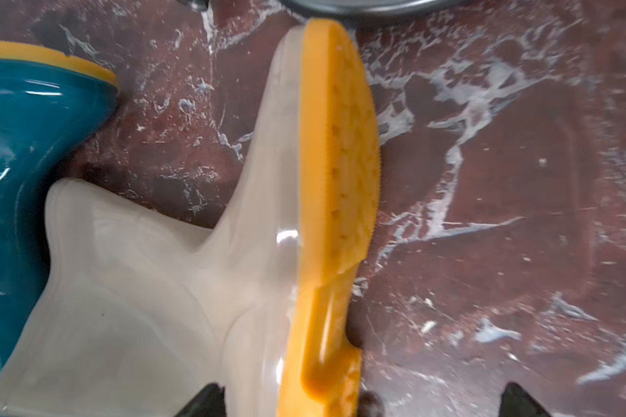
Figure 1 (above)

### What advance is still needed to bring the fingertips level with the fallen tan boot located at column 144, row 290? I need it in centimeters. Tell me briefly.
12.0 cm along the approach axis.

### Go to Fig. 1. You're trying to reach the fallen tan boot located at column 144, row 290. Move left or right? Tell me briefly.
Left!

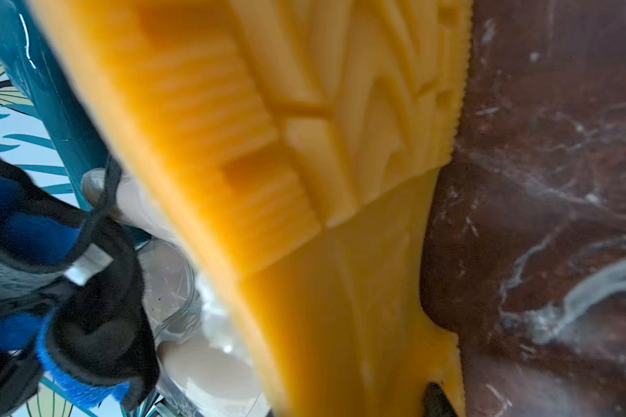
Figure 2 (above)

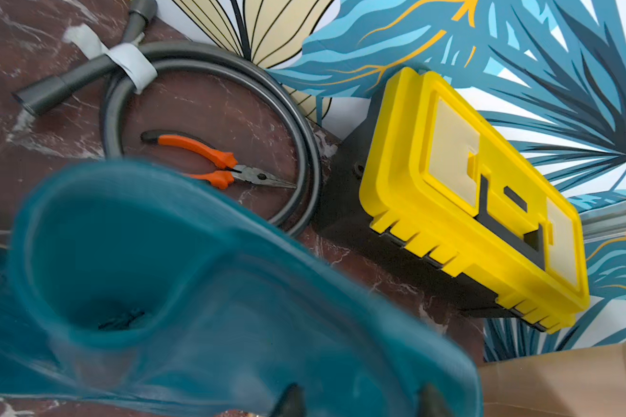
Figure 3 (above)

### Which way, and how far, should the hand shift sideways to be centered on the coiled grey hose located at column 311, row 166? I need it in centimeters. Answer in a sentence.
It comes to 6.7 cm left.

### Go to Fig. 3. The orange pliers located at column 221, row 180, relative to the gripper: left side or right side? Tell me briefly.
Left, I think.

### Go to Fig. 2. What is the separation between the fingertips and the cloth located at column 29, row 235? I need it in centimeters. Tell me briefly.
About 24.1 cm.

